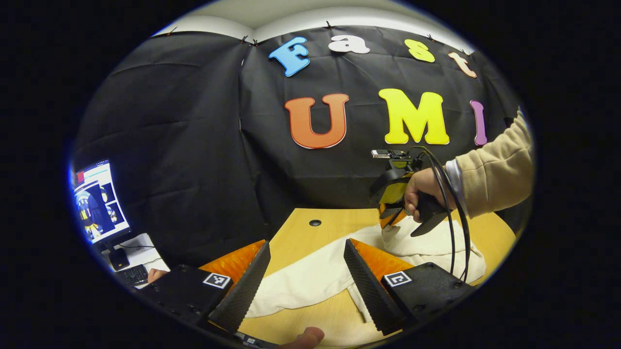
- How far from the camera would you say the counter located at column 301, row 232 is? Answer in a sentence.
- Seen from the camera, the counter located at column 301, row 232 lies at a depth of 0.572 meters.
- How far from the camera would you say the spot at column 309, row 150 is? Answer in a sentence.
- Seen from the camera, the spot at column 309, row 150 lies at a depth of 0.715 meters.
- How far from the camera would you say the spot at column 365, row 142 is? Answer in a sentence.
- Seen from the camera, the spot at column 365, row 142 lies at a depth of 0.639 meters.
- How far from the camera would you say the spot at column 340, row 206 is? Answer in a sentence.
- Seen from the camera, the spot at column 340, row 206 lies at a depth of 0.747 meters.
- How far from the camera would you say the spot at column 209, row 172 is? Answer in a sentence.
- Seen from the camera, the spot at column 209, row 172 lies at a depth of 0.635 meters.
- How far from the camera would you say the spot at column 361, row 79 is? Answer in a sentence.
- Seen from the camera, the spot at column 361, row 79 lies at a depth of 0.565 meters.
